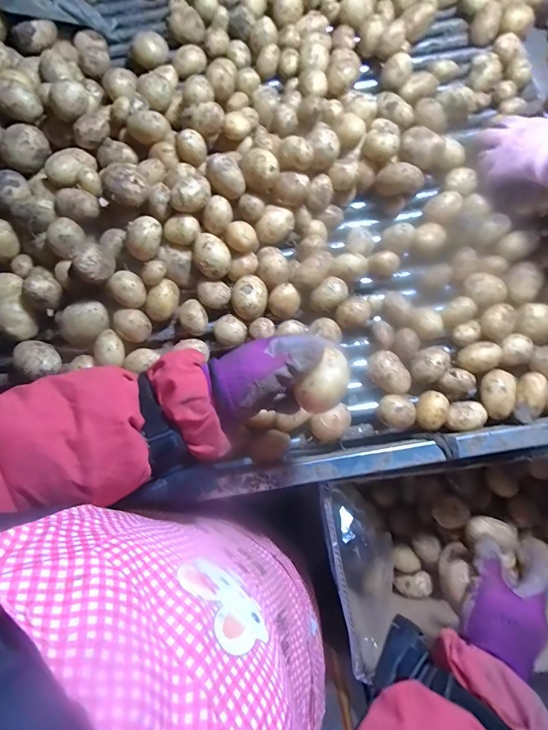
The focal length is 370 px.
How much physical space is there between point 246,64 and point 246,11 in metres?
0.080

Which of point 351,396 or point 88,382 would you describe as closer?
point 88,382

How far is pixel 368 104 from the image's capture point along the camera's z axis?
0.549 metres

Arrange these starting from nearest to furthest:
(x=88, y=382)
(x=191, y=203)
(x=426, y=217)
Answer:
(x=88, y=382) < (x=191, y=203) < (x=426, y=217)

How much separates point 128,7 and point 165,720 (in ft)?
3.251

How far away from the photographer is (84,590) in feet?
0.544

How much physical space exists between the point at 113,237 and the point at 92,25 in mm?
404

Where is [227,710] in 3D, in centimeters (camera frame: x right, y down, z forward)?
(-2.1, 15.5, 16.4)

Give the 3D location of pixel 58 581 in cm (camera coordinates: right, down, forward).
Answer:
(-9.8, 9.9, 16.7)

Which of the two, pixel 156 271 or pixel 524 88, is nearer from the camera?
pixel 156 271

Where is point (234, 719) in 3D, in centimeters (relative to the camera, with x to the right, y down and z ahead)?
(-1.8, 15.8, 16.3)

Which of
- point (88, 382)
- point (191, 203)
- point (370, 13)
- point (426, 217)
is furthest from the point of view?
point (370, 13)

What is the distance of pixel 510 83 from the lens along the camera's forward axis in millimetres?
585

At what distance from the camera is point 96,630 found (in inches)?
5.97

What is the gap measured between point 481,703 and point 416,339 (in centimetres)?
37.1

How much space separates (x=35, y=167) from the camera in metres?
0.552

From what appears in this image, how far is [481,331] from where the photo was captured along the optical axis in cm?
50.3

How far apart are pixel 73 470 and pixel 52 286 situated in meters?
0.316

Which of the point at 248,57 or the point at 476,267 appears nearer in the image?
the point at 476,267

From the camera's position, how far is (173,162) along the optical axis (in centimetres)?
51.5

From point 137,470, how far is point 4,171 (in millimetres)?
509

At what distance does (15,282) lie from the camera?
0.528 meters

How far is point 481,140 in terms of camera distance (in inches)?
20.59
